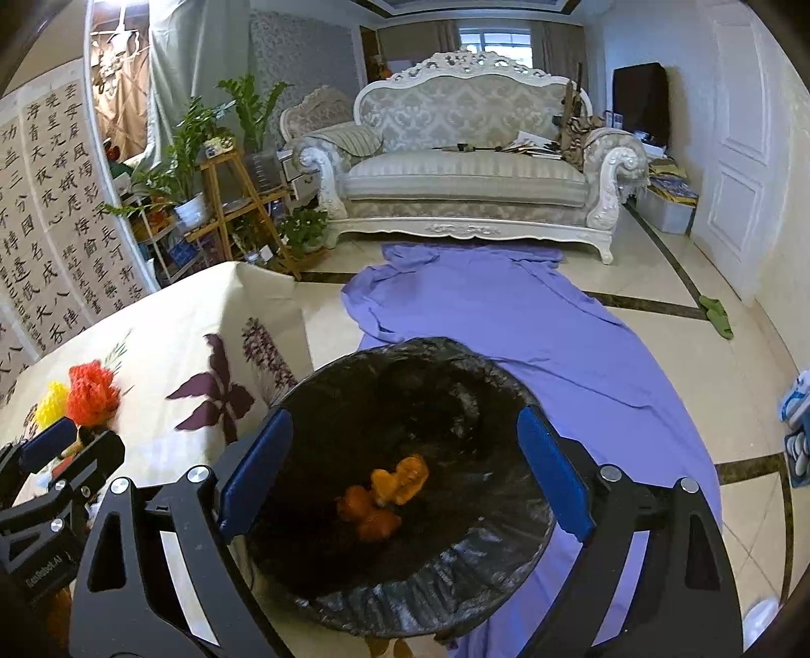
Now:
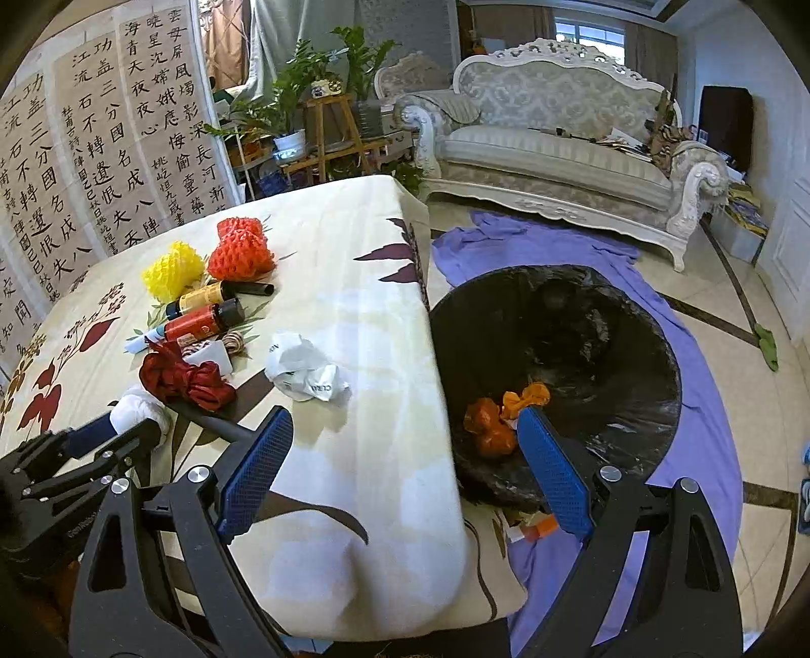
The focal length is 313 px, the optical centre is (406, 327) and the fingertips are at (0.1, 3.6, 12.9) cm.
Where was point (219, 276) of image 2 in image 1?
[77, 422]
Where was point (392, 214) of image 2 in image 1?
[209, 328]
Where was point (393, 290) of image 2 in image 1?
[182, 442]
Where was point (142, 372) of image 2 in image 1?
out of view
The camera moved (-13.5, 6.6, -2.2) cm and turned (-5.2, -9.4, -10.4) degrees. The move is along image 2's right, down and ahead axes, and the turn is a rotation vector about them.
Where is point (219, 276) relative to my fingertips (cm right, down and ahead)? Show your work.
Same point in image 1: (77, 422)
Lens distortion: too large to triangulate
Estimated depth: about 23.7 cm
Right of the camera: about -16.4 cm
Down from the camera: about -4.4 cm
From the fingertips = (right, down, depth) - fingertips = (-16.4, -4.4, 23.7) - (0.1, 3.6, 12.9) = (-16.5, -8.0, 10.8) cm
Between the fingers? no
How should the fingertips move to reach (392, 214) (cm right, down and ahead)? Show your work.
Same point in image 1: (209, 328)
Lens distortion: too large to triangulate
Estimated depth: about 33.1 cm
Right of the camera: about -1.6 cm
Down from the camera: about -12.4 cm
From the fingertips = (right, down, depth) - fingertips = (-1.6, -12.4, 33.1) - (0.1, 3.6, 12.9) = (-1.7, -16.0, 20.2) cm
Between the fingers? no
